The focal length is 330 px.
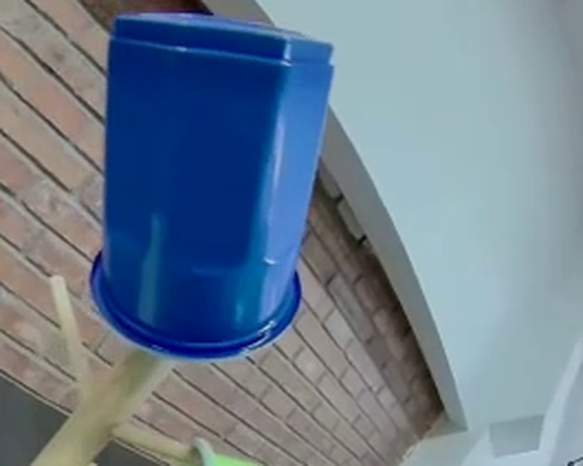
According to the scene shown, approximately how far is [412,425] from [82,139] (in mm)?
1337

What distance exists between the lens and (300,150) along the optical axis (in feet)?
0.25

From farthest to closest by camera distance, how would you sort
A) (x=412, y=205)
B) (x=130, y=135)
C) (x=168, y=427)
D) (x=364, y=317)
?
(x=364, y=317)
(x=412, y=205)
(x=168, y=427)
(x=130, y=135)

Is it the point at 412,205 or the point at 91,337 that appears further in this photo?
the point at 412,205

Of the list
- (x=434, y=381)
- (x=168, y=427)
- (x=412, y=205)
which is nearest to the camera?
(x=168, y=427)

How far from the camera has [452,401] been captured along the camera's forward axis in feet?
3.49

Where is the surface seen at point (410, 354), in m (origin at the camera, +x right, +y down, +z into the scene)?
(0.395, 0.371, 1.026)

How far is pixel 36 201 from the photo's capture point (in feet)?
1.39

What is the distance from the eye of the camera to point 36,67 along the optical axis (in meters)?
0.42

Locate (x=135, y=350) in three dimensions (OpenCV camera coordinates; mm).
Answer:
(-65, 47, 123)

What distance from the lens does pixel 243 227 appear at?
0.07m

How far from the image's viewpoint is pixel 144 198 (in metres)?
0.07

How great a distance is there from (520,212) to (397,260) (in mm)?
629

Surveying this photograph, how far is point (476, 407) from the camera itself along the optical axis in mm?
1110

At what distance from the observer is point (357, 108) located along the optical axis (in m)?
0.60

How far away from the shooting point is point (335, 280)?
79.3 centimetres

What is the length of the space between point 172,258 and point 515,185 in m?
1.22

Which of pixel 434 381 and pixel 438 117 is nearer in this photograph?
pixel 438 117

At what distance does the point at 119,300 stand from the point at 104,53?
0.56 meters

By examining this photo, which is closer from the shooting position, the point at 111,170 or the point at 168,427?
the point at 111,170

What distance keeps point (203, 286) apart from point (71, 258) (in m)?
0.49

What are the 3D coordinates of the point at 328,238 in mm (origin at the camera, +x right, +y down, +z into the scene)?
(83, 11, 770)

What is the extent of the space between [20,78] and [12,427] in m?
0.51
